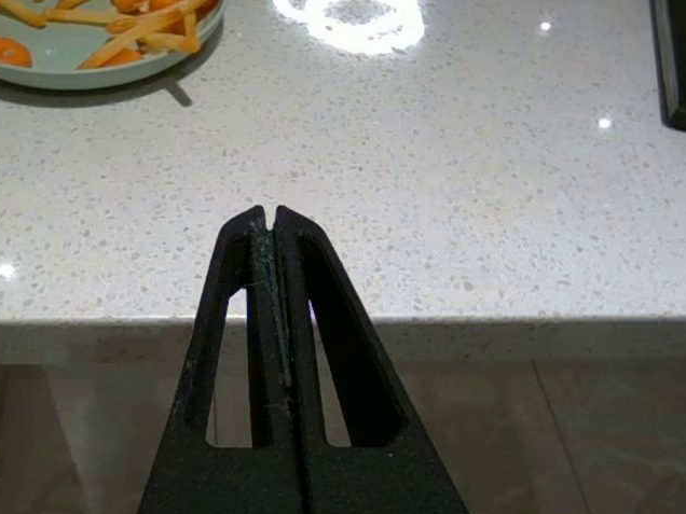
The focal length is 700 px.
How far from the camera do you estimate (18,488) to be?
1.058 m

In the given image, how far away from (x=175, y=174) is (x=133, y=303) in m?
0.090

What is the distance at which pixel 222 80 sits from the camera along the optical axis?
43.0 cm

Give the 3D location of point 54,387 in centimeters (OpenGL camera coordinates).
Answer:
(-51.7, -23.6, -118.9)

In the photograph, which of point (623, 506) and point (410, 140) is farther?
point (623, 506)

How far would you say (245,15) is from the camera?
0.487 meters

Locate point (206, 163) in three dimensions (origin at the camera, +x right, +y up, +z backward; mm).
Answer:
(-75, 51, -377)

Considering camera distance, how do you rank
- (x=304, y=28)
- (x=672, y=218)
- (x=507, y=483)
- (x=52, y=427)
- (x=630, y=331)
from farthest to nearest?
(x=507, y=483)
(x=52, y=427)
(x=304, y=28)
(x=672, y=218)
(x=630, y=331)

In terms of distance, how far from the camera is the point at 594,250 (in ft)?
1.258

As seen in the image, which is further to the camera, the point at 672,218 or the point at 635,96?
the point at 635,96

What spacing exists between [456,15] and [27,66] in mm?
300

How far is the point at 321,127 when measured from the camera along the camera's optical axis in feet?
1.359

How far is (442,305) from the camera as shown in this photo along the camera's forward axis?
0.340m

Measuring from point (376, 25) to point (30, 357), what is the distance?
32.8 cm

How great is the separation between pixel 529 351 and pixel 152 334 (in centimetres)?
18.6

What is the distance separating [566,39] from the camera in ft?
1.719

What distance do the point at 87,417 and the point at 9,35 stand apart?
88.9 centimetres

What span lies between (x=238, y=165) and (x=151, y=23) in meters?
0.117

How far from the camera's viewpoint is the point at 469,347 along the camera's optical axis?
35.7cm

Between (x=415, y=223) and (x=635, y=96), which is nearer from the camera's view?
(x=415, y=223)

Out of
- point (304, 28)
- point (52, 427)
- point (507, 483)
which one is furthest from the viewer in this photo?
point (507, 483)

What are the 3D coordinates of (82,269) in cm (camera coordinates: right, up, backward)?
(-12.1, -0.6, -31.3)

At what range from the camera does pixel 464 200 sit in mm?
392
